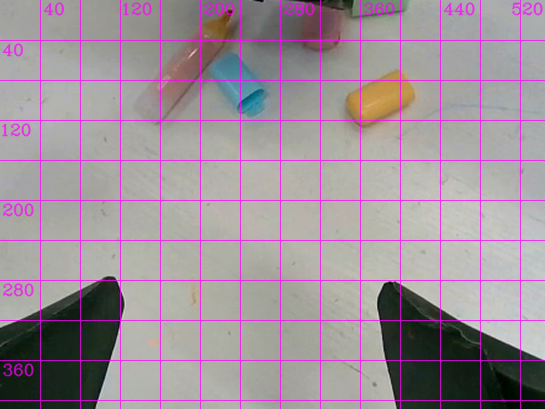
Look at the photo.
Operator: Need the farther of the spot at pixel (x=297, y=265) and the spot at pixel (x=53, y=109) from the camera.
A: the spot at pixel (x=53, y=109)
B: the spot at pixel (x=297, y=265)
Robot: A
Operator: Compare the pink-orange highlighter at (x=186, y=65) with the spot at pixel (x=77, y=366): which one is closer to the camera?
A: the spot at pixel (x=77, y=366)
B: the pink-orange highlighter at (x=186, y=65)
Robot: A
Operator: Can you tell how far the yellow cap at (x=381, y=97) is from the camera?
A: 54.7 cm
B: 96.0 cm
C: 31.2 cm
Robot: C
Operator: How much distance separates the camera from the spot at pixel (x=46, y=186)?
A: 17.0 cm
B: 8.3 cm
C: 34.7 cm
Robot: C
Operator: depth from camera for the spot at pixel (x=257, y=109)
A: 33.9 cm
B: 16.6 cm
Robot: A
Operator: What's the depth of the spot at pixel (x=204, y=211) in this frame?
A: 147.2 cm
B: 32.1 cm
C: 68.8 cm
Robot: B
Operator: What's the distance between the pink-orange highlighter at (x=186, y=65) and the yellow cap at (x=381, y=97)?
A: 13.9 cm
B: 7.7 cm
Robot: A
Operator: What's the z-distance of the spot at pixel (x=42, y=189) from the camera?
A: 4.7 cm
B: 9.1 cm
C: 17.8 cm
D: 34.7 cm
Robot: D
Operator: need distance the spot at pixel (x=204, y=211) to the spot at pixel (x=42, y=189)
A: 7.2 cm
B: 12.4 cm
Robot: B
